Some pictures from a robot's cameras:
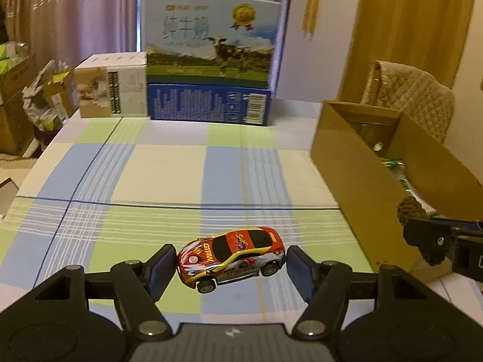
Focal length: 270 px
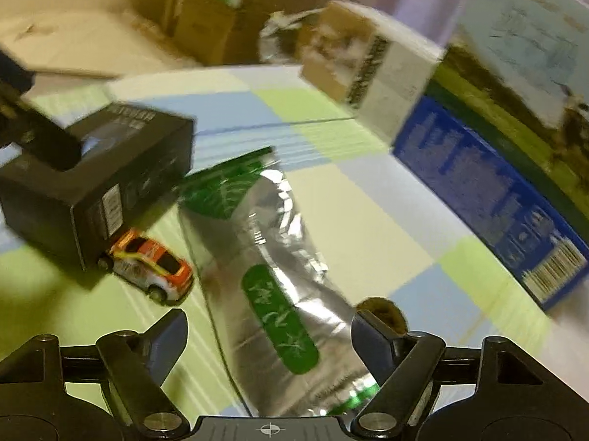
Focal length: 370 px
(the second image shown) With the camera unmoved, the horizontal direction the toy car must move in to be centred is right.
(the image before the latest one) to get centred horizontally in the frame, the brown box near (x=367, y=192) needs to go left.
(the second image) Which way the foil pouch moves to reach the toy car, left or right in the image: left.
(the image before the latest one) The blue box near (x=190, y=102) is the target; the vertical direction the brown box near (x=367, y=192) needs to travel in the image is up.
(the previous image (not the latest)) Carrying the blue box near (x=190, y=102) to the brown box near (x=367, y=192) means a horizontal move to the right in the frame.
